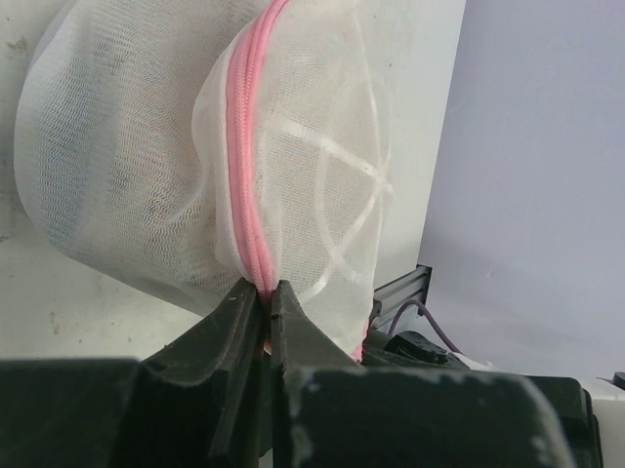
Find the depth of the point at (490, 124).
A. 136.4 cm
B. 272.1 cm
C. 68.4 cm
C
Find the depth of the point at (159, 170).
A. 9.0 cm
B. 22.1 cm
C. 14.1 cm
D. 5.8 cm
C
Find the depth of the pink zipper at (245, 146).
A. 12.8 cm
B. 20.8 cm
A
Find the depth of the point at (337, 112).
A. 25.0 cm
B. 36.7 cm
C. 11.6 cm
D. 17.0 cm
D
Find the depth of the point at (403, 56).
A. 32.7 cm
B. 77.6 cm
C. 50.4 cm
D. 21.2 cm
C
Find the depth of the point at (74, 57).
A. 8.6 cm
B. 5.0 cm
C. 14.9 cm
C
